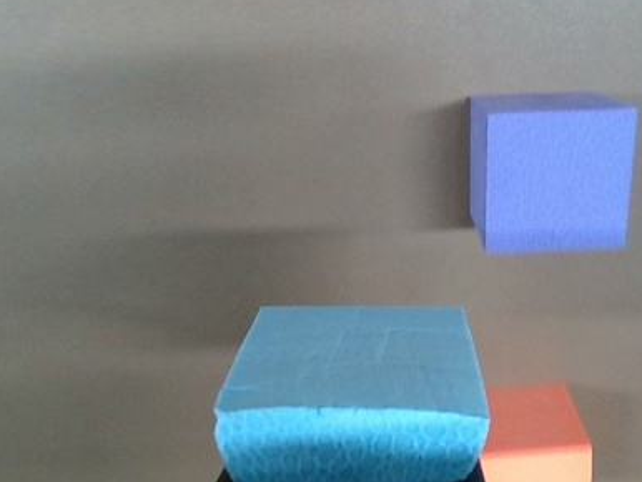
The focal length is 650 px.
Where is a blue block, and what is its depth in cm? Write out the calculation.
Pixel: (353, 411)
Opposite edges: (230, 473), (468, 473)
Size in the image = 468 - 230 = 238 px
Real size: about 5.1 cm
Depth = focal length * real size / size in the image = 650 * 5.1 / 238 = 13.9 cm
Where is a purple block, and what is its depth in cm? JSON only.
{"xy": [549, 153], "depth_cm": 25.7}
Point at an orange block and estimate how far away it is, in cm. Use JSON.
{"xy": [538, 446], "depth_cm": 32.4}
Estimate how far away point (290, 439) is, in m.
0.13
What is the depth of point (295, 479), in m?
0.14
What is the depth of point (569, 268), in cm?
34.1
